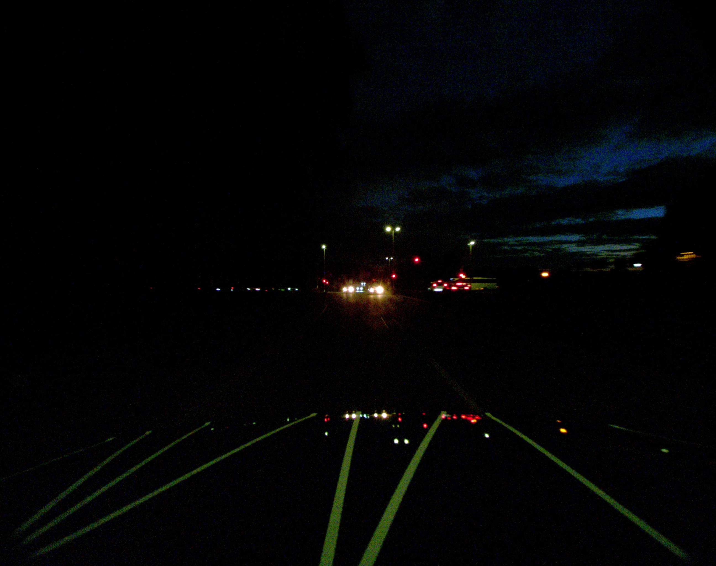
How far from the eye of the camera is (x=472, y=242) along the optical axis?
5845 cm

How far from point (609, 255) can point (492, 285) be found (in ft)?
108

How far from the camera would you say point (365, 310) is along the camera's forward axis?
15074mm

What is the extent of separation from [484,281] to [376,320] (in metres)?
61.1

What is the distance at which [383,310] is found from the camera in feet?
46.0

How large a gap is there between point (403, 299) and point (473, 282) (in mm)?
49073

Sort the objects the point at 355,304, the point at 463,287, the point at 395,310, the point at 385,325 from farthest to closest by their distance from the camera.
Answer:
the point at 463,287, the point at 355,304, the point at 395,310, the point at 385,325

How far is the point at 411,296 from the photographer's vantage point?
2322 cm

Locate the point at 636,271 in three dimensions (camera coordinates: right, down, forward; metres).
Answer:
(41.04, -2.14, 37.28)

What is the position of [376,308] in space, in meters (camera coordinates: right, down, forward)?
(1.06, 1.39, 15.42)

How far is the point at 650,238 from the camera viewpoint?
3245 centimetres

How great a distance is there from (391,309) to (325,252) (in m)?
50.2

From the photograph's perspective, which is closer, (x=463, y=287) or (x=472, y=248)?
(x=463, y=287)

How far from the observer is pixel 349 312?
14.5 meters

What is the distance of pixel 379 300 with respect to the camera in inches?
860

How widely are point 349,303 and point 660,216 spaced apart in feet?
133

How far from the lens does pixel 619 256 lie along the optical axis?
6410 centimetres

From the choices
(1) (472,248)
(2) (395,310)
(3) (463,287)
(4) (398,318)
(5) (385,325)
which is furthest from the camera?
(1) (472,248)

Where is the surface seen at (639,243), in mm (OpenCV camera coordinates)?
(36832, -5501, 33060)

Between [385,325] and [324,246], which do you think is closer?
[385,325]

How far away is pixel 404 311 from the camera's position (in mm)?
13331

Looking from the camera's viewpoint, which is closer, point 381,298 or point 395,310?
point 395,310

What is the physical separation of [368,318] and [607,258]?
87.3 metres
